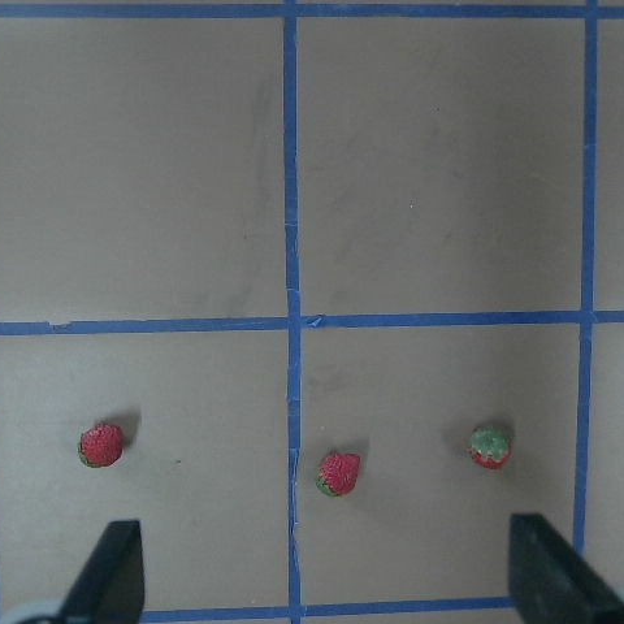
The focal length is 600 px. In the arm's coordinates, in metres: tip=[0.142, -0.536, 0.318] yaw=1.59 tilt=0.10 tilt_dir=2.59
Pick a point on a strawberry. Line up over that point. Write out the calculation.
Strawberry: pixel (102, 442)
Going straight down, the gripper lands at: (273, 380)
Offset right in the image ≈ -0.129 m
Offset up in the image ≈ -0.039 m
Image right, in the arm's axes = (cos(yaw), sin(yaw)) = (cos(1.59), sin(1.59)) = (-0.019, 1.000)
Image up, in the arm's axes = (-sin(yaw), cos(yaw)) = (-1.000, -0.019)
Move = offset right * image right + offset up * image up = -0.129 * (-0.019, 1.000) + (-0.039) * (-1.000, -0.019) = (0.041, -0.128) m
Goal = tip + move = (0.142, -0.536) + (0.041, -0.128) = (0.183, -0.664) m
Distance to move = sqrt(0.041^2 + (-0.128)^2) = 0.134 m
Lined up already (within 0.02 m)? 0.134 >= 0.02, so no
